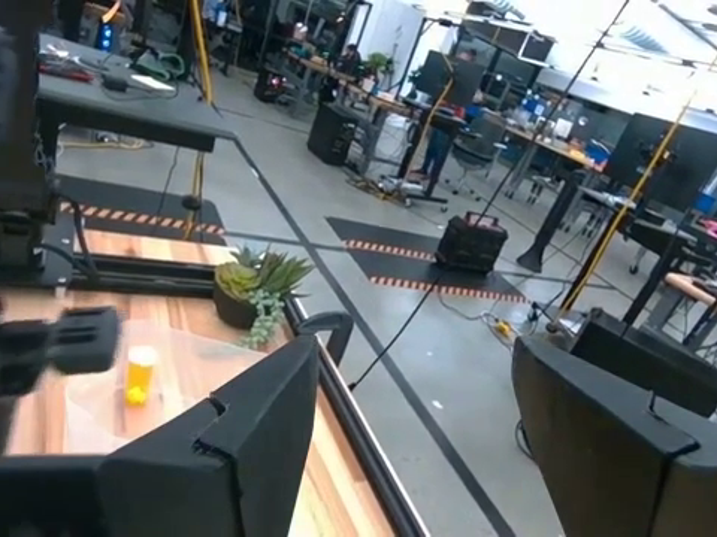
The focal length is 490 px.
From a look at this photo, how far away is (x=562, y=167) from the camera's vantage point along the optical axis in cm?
509.8

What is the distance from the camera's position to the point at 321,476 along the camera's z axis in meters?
0.533

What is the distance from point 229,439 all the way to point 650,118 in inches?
129.27

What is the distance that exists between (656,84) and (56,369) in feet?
18.265

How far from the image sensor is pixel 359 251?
3.467 meters

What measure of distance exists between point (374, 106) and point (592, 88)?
7.269 feet

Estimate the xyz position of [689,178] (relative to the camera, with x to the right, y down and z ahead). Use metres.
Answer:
(1.789, -0.488, 2.557)

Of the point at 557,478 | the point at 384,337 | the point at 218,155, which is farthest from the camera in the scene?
the point at 218,155

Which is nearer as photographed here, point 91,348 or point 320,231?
point 91,348

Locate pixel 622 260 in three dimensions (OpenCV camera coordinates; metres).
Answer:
(2.998, -0.093, 5.415)

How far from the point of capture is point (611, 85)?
4.748m

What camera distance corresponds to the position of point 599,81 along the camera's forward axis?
4793 mm

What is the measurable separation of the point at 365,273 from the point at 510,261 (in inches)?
74.03

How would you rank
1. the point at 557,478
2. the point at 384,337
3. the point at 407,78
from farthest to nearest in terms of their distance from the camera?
the point at 407,78 → the point at 384,337 → the point at 557,478

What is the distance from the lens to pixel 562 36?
15.954 feet

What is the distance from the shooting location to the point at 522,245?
483.8 centimetres

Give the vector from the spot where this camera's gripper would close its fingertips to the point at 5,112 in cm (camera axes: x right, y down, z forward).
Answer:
(-18.9, -9.7, 13.8)

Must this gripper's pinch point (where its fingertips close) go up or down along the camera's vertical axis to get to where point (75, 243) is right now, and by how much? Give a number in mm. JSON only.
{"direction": "up", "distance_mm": 55}

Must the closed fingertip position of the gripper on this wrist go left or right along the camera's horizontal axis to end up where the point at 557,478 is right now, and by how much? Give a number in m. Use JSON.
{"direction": "right", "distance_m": 0.021}

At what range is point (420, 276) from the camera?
11.251 feet

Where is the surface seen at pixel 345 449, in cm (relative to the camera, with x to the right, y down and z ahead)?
(-1.5, 21.6, 57.9)

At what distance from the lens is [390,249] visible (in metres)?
3.706

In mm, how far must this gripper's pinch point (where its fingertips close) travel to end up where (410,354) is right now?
2447

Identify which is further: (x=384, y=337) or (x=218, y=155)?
(x=218, y=155)

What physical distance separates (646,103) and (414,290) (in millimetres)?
3314

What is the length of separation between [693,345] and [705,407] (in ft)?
2.732

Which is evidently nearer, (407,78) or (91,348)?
(91,348)
